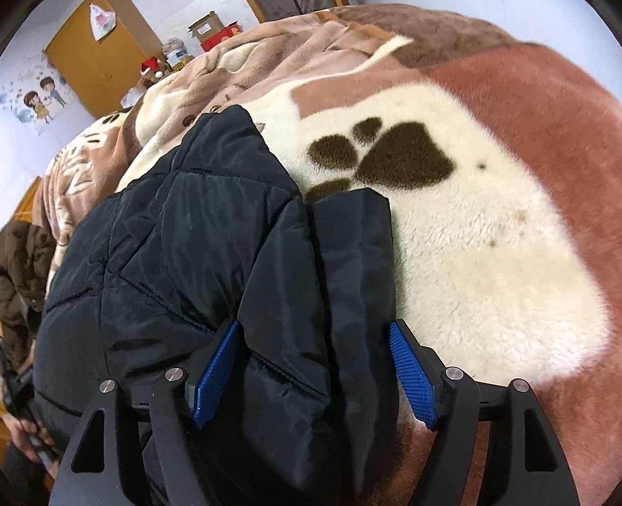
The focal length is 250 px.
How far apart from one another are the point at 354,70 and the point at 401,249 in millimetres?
280

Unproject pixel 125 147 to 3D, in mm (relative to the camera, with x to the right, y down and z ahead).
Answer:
(-469, -269, 462)

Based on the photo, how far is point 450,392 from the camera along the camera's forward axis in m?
0.061

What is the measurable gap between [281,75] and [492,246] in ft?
1.495

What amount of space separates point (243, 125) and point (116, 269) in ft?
0.442

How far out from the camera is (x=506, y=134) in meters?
0.117

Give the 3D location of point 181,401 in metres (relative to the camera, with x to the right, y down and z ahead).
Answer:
(-0.041, 0.046, 0.060)

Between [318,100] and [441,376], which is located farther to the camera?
[318,100]

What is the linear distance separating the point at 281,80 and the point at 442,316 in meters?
0.426

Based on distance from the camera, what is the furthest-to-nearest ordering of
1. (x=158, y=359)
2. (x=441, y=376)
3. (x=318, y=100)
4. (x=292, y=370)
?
(x=318, y=100), (x=158, y=359), (x=292, y=370), (x=441, y=376)

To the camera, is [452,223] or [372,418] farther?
[452,223]

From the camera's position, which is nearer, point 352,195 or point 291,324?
point 291,324

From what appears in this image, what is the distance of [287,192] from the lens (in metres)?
0.128

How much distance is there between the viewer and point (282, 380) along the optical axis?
9.6 cm

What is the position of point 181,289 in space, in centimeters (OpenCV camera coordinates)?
(-7.2, 2.0, 12.6)

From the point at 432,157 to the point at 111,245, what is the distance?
0.792 ft

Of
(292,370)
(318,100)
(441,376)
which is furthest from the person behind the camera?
(318,100)

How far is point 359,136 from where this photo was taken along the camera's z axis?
0.194m

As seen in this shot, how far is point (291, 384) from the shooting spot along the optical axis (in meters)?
0.094

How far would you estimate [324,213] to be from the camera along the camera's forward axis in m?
0.140

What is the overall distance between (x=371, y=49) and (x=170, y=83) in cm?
49.2

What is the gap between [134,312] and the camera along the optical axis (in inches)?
4.94

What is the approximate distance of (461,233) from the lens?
0.119 m
